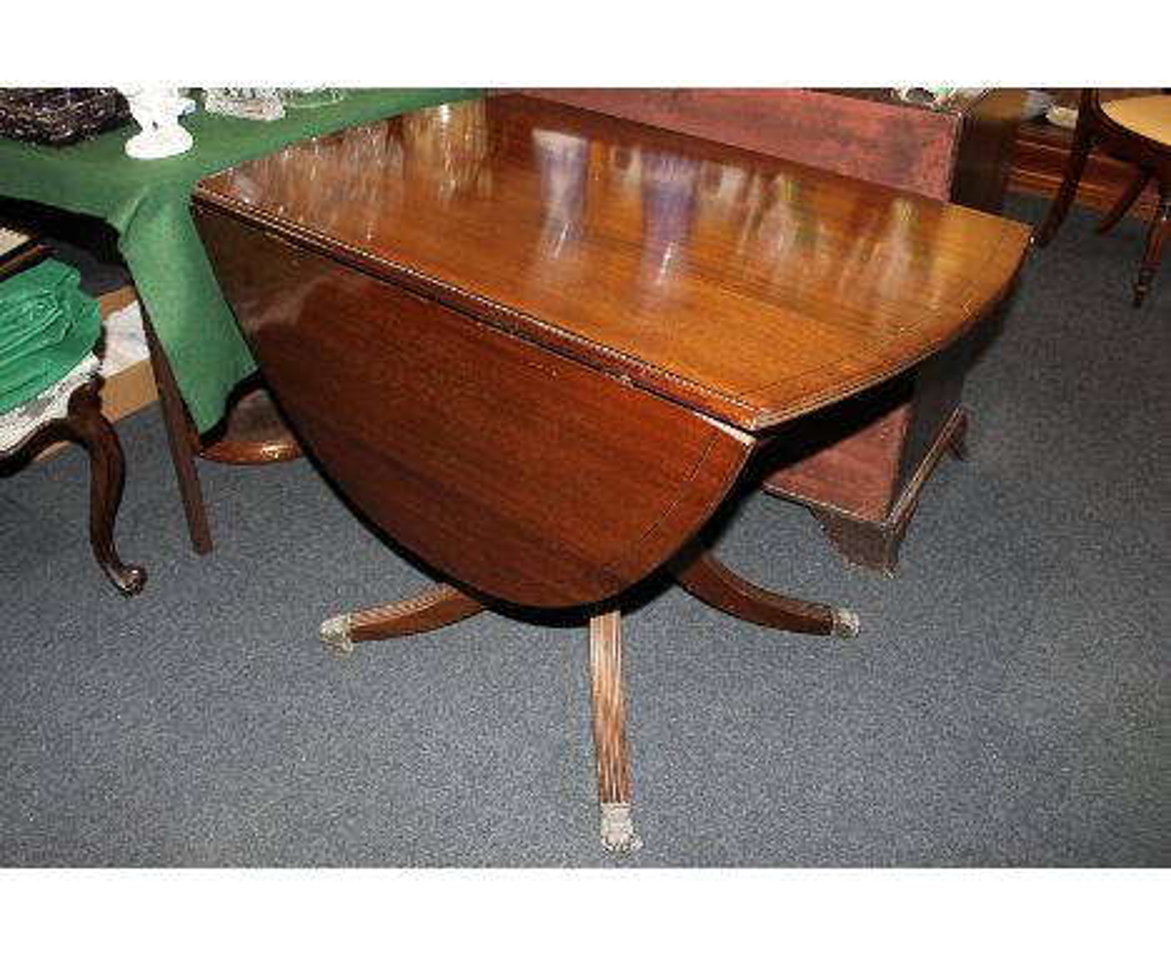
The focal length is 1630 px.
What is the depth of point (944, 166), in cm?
231.5
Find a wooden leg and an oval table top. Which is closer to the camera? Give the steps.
Wooden leg: pixel (178, 441), depth: about 270.1 cm
Oval table top: pixel (639, 246), depth: about 213.8 cm
Compare the depths: 213.8 < 270.1
Closer: oval table top
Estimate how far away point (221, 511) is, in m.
2.955
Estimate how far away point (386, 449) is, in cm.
229.1
